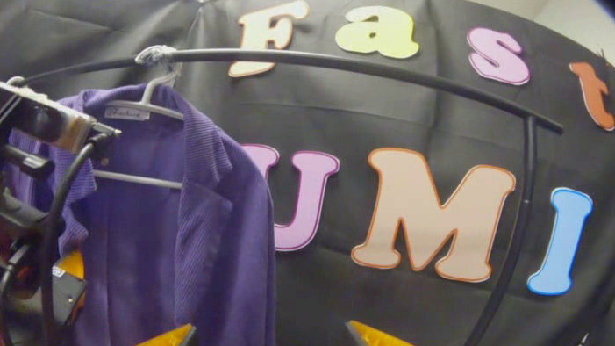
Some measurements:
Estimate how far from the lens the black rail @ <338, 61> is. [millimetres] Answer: 289 mm
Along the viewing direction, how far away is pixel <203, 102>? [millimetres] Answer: 871 mm
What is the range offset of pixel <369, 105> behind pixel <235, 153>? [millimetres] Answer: 337 mm
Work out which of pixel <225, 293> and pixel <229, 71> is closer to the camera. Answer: pixel <225, 293>
